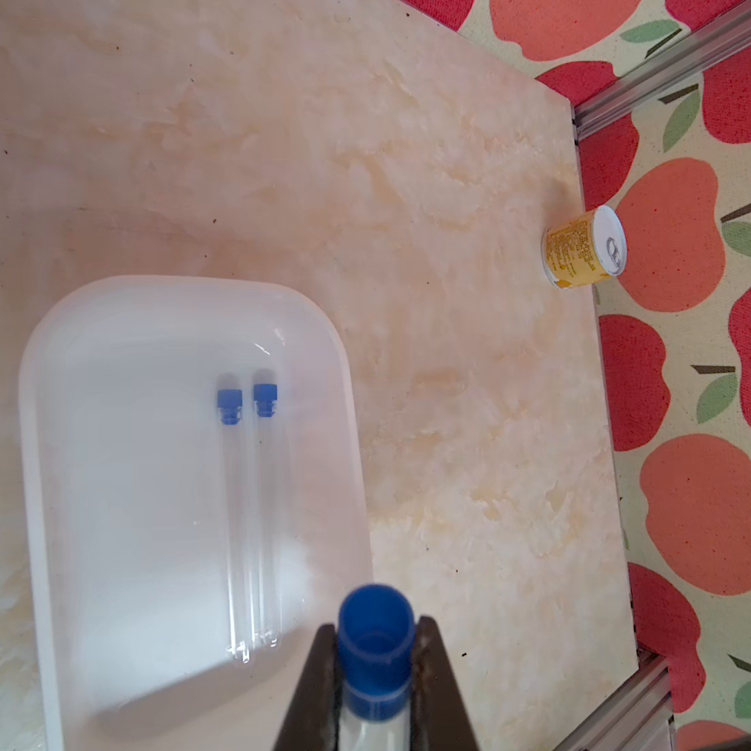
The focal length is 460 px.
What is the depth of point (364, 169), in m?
0.390
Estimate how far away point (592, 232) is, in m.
0.499
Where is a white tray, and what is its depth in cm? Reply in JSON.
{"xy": [30, 421], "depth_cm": 18.4}
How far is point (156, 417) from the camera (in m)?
0.270
